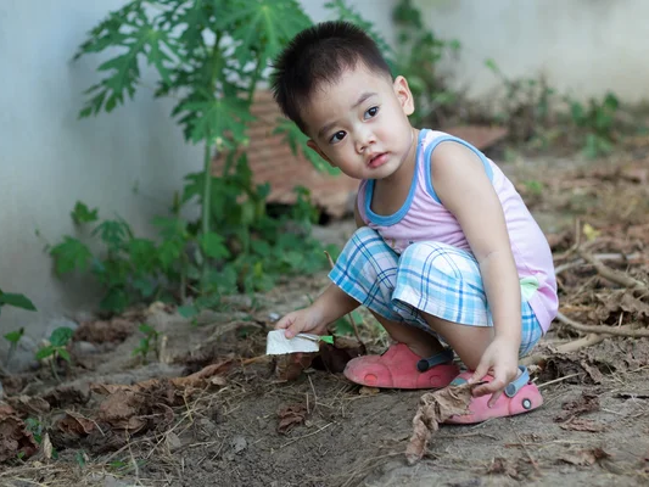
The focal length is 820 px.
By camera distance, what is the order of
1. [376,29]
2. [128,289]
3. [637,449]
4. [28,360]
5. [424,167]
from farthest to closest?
[376,29]
[128,289]
[28,360]
[424,167]
[637,449]

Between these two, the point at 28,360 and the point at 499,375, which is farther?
the point at 28,360

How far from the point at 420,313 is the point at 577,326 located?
2.35 feet

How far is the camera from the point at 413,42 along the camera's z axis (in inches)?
298

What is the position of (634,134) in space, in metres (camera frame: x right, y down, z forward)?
(2.60, -0.91, 6.93)

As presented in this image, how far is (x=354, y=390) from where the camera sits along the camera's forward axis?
2.34 metres

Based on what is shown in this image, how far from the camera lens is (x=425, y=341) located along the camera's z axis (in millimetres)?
2310

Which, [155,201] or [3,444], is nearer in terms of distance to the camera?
[3,444]

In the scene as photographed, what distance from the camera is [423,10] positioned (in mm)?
7679

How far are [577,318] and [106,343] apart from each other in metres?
1.81

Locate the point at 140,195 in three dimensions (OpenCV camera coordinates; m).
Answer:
(-0.91, -0.24, 4.03)

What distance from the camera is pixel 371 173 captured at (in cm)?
210

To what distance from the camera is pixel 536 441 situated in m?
1.85

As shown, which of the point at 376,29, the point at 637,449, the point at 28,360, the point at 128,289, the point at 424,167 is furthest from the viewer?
the point at 376,29

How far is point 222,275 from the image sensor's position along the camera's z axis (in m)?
3.70

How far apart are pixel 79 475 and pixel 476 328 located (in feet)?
3.50

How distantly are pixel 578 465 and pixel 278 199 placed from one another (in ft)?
10.2

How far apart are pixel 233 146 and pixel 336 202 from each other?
1.38 metres

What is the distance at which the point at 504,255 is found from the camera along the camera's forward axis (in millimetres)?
1989

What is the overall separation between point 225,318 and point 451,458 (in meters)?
1.59

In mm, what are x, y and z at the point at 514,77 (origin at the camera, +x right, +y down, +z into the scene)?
(1734, -1518, 7541)

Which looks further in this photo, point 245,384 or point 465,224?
point 245,384

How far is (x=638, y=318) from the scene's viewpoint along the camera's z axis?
8.51 feet
